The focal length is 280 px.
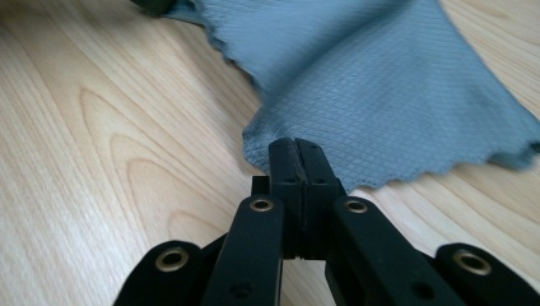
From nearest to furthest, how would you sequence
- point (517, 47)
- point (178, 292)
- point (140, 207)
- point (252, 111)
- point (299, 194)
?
point (178, 292)
point (299, 194)
point (140, 207)
point (252, 111)
point (517, 47)

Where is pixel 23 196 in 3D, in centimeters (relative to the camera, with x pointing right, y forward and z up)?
(-9.3, 10.4, -1.7)

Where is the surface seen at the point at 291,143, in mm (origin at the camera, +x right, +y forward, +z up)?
(7, 97, 3)

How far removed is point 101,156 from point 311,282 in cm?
9.7

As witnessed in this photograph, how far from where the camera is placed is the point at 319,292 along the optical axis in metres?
0.096

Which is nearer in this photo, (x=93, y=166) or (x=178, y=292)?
(x=178, y=292)

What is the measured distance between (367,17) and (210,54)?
9.0 centimetres

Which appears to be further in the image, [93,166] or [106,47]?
[106,47]

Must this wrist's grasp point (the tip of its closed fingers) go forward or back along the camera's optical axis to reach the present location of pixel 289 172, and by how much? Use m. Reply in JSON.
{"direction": "back", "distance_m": 0.032}

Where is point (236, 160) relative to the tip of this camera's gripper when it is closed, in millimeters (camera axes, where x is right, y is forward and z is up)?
(-23, 2, 4)

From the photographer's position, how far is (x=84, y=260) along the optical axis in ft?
0.314

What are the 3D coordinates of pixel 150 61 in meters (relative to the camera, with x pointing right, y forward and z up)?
(-0.059, 0.138, 0.046)

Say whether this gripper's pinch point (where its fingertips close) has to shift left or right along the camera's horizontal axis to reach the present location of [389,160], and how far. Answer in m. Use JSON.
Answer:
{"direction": "right", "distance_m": 0.034}

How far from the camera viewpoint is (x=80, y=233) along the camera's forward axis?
100 mm

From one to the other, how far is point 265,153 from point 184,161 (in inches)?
1.45

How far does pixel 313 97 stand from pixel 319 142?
19mm

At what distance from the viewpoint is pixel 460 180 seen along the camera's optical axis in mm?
118

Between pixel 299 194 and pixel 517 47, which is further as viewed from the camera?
pixel 517 47

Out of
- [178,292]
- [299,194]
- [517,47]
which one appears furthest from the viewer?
[517,47]

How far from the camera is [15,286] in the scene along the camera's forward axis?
9.1 centimetres

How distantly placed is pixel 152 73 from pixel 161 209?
0.069 metres

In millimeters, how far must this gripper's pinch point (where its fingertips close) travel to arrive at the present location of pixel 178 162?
46

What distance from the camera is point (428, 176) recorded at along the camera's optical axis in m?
0.107

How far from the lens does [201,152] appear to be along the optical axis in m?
0.118

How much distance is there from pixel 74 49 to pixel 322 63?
12.4 cm

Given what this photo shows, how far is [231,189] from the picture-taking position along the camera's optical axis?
11.1 cm

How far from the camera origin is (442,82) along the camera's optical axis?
0.122m
